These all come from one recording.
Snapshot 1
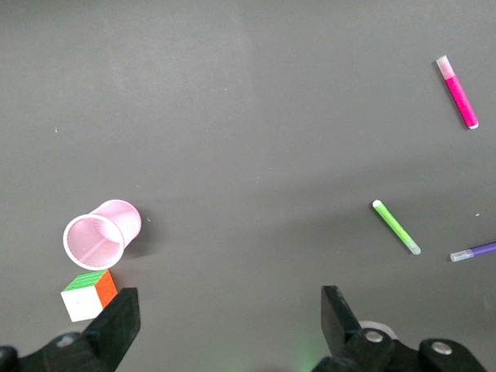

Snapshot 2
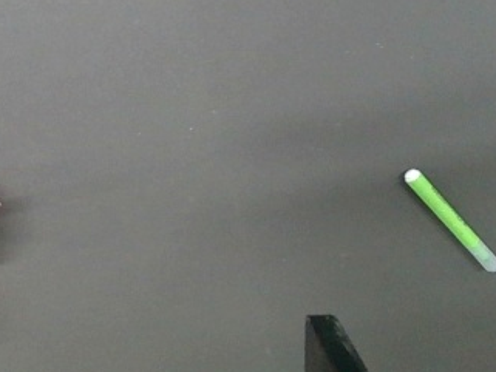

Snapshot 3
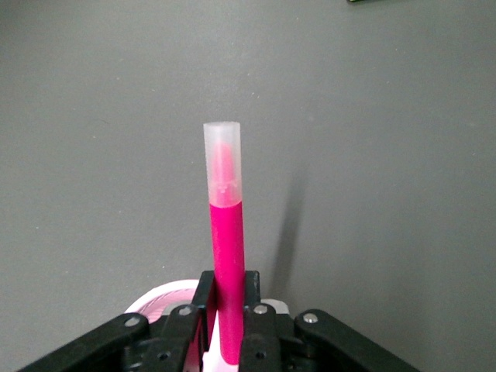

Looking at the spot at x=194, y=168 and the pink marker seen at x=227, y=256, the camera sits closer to the pink marker seen at x=227, y=256.
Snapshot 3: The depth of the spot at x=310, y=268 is 27 cm.
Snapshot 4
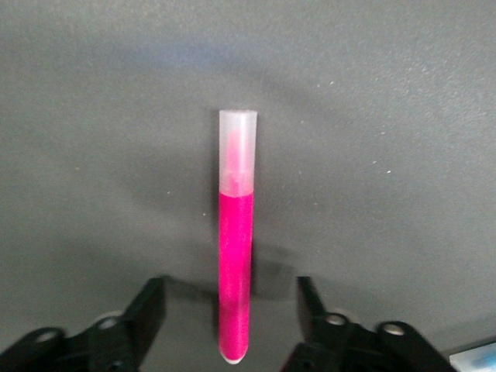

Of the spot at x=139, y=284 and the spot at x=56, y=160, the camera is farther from the spot at x=139, y=284.
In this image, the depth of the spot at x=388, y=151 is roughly 14 cm.
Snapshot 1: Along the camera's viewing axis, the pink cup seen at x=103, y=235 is 54 cm out.
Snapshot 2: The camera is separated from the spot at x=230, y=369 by 66 cm.
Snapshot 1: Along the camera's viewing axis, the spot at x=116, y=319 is 13 cm out.
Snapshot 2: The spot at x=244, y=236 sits 61 cm from the camera.
